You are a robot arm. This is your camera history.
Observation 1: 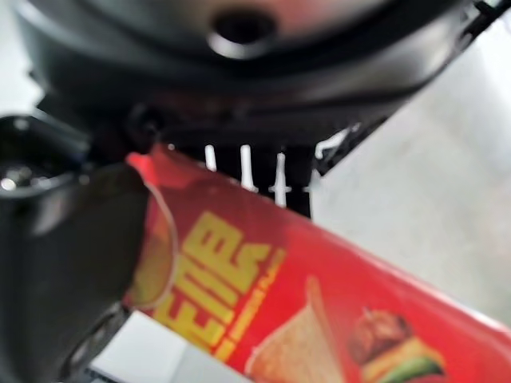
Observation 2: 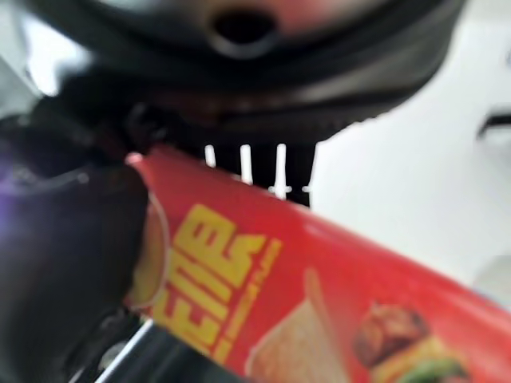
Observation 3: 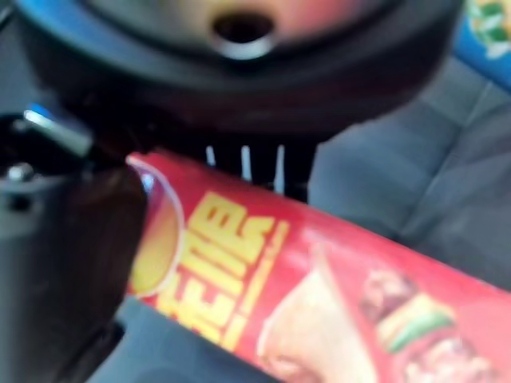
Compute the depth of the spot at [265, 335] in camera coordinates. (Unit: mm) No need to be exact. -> 79
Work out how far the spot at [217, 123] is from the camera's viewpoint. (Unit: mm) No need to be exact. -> 61
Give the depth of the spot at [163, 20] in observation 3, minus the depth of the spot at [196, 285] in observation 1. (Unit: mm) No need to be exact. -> -40
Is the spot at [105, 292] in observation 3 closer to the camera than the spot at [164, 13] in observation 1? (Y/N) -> N
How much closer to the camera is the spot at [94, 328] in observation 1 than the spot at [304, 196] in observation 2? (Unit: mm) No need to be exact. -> 37
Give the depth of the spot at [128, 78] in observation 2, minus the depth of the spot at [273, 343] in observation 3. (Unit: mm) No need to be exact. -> -29
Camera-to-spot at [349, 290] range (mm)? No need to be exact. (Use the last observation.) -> 76
